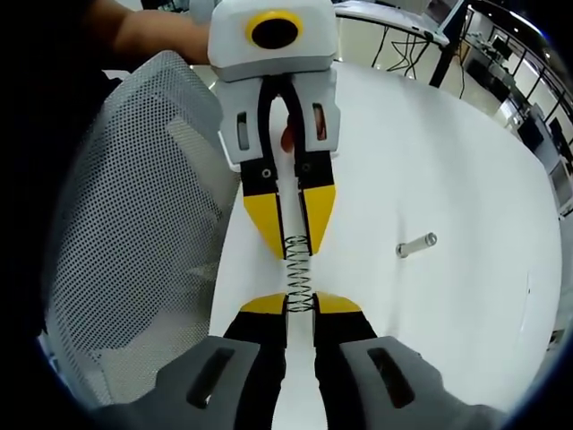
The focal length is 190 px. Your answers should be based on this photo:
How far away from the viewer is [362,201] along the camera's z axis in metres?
0.20

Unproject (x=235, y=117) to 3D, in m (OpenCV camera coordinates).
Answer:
(-0.038, -0.060, 0.108)

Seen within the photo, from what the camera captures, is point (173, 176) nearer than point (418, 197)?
Yes

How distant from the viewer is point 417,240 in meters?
0.14

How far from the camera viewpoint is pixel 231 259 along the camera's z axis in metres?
0.19

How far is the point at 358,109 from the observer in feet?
0.85

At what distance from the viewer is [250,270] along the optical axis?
184 mm

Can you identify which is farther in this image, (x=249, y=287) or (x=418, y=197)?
(x=418, y=197)

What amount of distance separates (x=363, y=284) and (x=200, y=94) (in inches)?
10.54

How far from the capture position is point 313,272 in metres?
0.18

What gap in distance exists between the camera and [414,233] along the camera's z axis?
0.19 metres

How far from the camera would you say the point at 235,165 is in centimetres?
11.6

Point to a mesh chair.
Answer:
[152,197]

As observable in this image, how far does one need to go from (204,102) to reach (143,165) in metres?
0.10

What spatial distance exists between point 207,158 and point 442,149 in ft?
1.16

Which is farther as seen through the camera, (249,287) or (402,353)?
(249,287)

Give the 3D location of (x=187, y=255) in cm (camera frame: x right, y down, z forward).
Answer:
(-12.7, 5.3, 19.8)

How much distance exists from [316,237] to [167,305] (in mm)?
193
